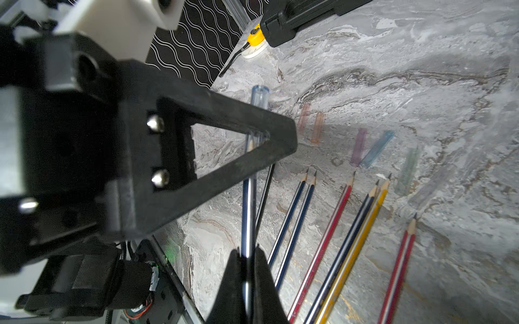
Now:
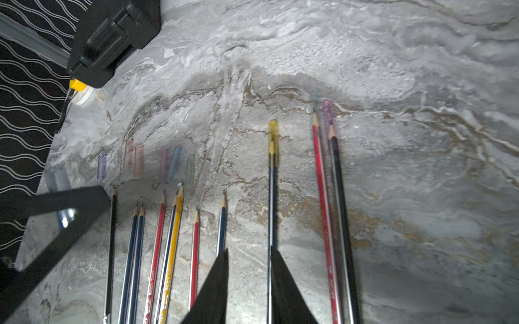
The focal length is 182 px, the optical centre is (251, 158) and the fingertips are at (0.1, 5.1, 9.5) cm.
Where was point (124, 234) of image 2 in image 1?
[281, 192]
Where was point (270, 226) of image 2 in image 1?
out of view
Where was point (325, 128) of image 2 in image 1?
out of view
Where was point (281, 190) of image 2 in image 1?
out of view
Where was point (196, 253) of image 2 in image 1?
[403, 270]
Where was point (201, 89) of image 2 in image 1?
[448, 74]
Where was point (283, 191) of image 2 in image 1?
out of view
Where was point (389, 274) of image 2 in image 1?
out of view
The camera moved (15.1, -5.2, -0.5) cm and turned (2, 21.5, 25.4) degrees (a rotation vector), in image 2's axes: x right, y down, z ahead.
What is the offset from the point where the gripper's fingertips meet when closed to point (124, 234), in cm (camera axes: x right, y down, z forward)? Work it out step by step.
Same point in image 1: (281, 192)
Lens distortion: small
With the camera's turn undone = (281, 192) rotated by (-2, -21.5, -25.4) degrees = (227, 197)
Disparity in x = 227 - 124 = 103 px
Pixels from centre = 227 - 251 = -24 px
Depth = (focal length × move right - pixels from centre × move ahead) / disparity = (182 × 15.1 - (-24) × (-0.5)) / 103 = (2748.2 - 12) / 103 = 2736.2 / 103 = 26.6 cm
Right of the camera ≈ -18.6 cm
Down from the camera ≈ 10.4 cm
From the fingertips = (right, down, depth) - fingertips = (-18.6, 10.4, 26.6) - (0.1, 5.1, 9.5) = (-18.7, 5.3, 17.1) cm
Between the fingers? no
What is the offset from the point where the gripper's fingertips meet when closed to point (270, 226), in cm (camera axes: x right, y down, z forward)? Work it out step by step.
Same point in image 1: out of view, so can't triangulate
Estimated depth ≈ 16.6 cm
Right of the camera ≈ 1.8 cm
Down from the camera ≈ 5.8 cm
From the fingertips = (right, down, depth) - fingertips = (1.8, 5.8, 16.6) - (0.1, 5.1, 9.5) = (1.7, 0.7, 7.1) cm
Between the fingers? no
